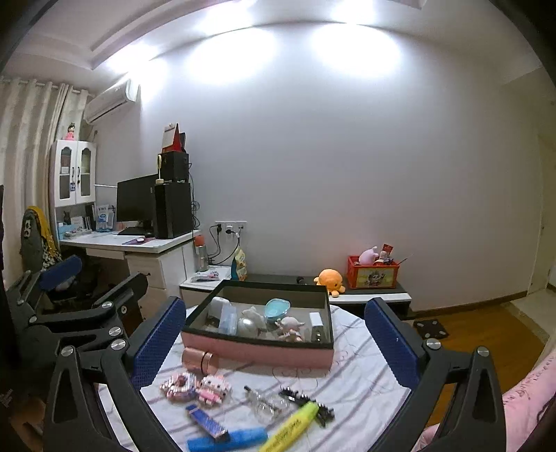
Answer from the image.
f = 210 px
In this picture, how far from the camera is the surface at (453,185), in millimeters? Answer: 1198mm
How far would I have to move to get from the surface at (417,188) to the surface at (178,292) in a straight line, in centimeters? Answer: 179.3cm
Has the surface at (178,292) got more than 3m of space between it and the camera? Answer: nope
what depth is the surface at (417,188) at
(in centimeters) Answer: 126.4cm
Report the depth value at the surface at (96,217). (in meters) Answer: 1.725m
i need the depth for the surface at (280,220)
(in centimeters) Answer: 146.7cm
